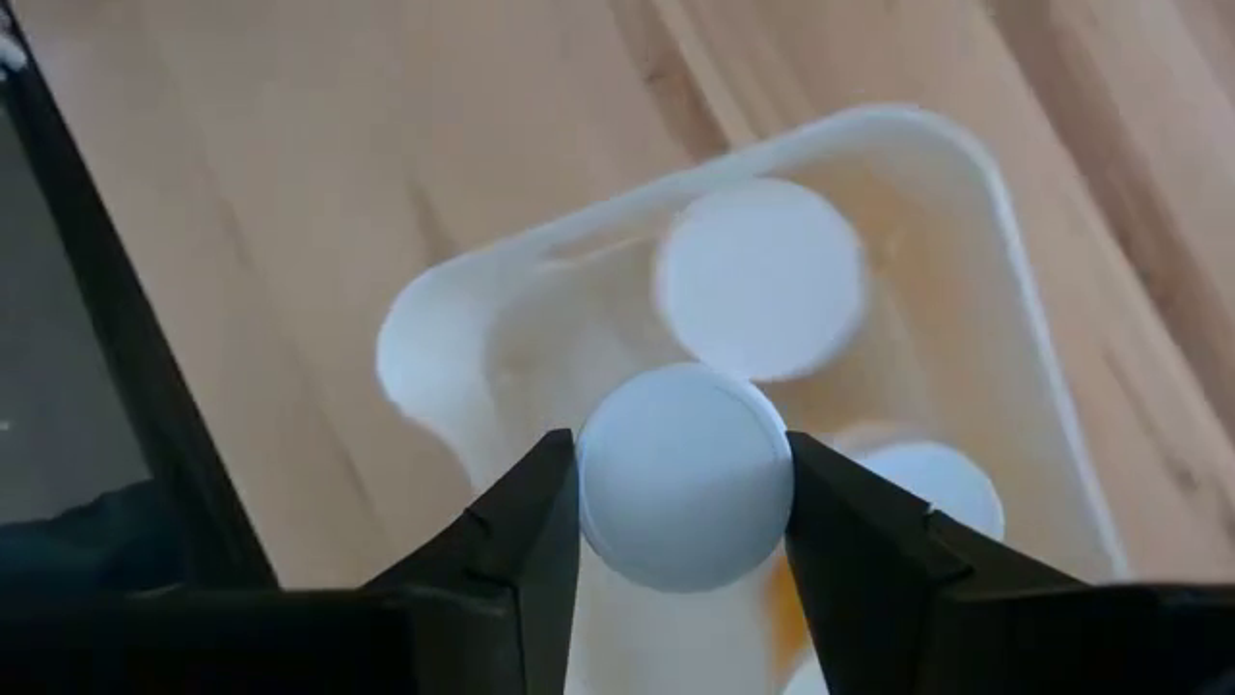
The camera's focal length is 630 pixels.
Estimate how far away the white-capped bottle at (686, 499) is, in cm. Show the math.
Physical size ~ 3.4 cm
Endpoints: (681, 363), (690, 591)
Apparent size = sqrt((690 - 681)**2 + (591 - 363)**2) = 228 px
Distance from the camera = focal length * physical size / apparent size = 630 * 3.4 / 228 = 9.4 cm
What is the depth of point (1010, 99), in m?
0.192
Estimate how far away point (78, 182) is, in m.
0.255
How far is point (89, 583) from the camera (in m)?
0.256
